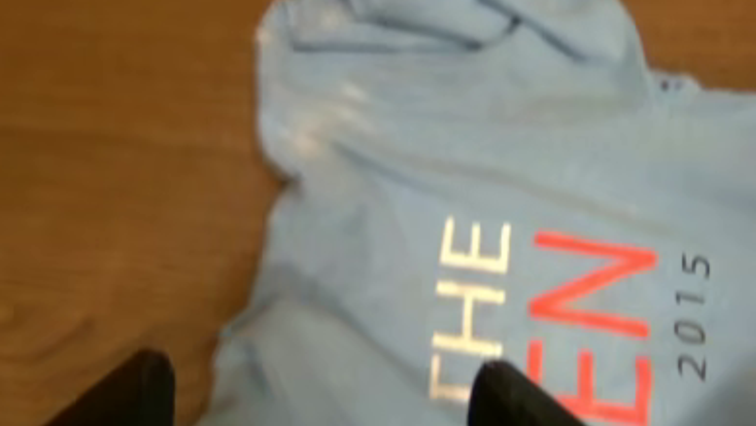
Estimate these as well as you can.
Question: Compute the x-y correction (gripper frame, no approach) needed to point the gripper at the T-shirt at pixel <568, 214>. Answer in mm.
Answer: right 120; down 90

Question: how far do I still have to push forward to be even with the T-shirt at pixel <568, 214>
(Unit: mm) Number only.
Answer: 198

